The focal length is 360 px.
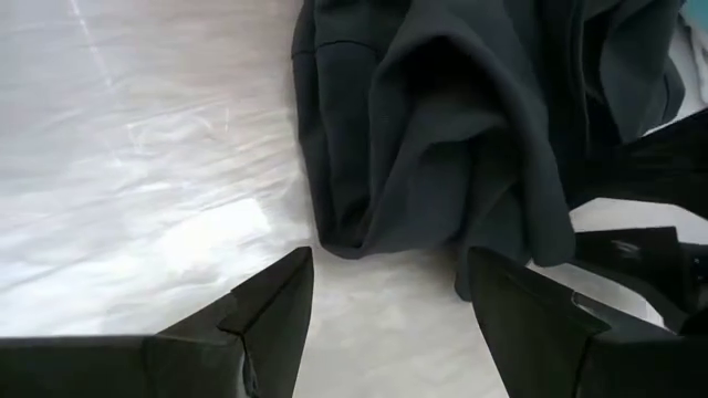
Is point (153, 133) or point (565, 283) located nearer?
point (153, 133)

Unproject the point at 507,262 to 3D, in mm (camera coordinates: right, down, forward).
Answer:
(39, 16, 92)

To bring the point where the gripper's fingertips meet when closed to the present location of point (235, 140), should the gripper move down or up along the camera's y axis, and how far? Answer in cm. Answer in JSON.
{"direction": "up", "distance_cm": 5.1}

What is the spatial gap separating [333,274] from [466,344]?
91 mm

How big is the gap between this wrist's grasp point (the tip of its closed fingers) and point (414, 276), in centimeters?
10.3

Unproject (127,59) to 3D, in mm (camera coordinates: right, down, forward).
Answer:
(-113, -71, 175)

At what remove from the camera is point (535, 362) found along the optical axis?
0.072 meters

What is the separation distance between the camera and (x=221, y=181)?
179mm

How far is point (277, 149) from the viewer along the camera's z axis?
0.634 feet

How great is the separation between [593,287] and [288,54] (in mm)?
259

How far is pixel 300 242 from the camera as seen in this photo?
0.187m

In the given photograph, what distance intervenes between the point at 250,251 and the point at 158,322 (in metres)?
0.049

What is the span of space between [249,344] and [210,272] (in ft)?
0.391

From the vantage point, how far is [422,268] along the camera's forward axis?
210 mm

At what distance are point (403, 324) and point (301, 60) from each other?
6.10 inches

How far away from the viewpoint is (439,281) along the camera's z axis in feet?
0.697

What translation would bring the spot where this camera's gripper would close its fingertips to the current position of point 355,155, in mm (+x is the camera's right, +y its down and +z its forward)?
(-11, -42, 65)

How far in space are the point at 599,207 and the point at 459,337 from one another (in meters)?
0.165

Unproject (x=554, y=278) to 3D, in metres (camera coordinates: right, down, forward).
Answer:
(0.135, 0.052, 0.243)

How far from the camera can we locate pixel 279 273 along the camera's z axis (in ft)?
0.282

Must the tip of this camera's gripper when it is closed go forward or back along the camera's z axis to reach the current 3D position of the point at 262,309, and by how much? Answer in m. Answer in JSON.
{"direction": "back", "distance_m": 0.042}

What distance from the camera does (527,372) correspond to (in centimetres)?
7.5

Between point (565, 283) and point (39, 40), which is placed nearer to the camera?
point (39, 40)

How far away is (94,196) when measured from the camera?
0.157 meters
